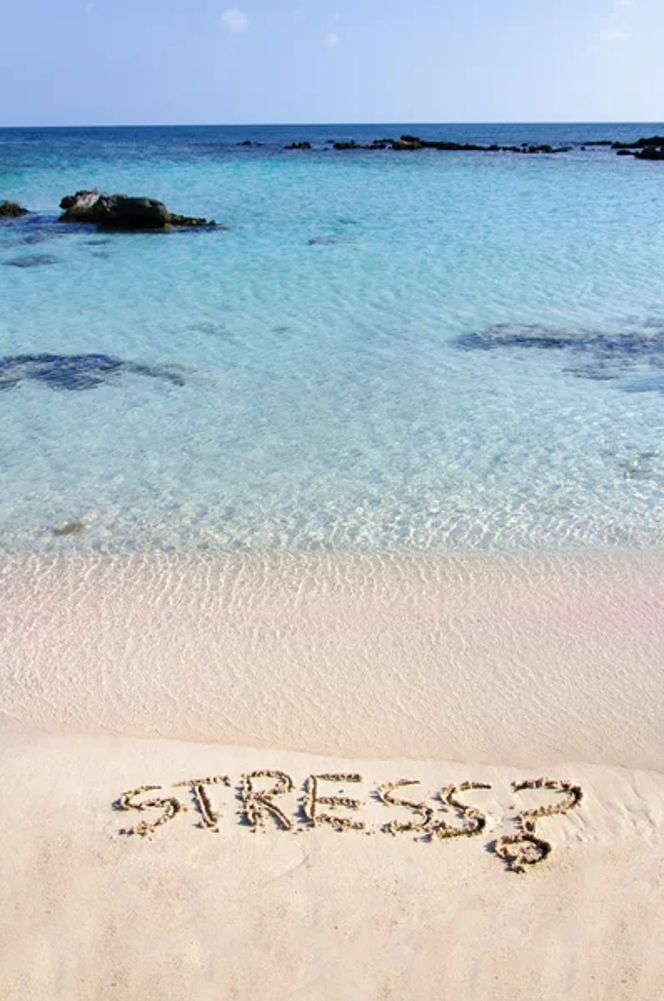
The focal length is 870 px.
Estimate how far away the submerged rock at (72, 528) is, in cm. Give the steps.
Endpoints: (53, 530), (86, 527)
Actual span ≈ 26.1 cm
Span in pixels = √((86 − 53)² + (530 − 527)²) = 33 px
Depth = focal length × actual span / span in pixels = 870 × 26.1 / 33 = 688.1 cm
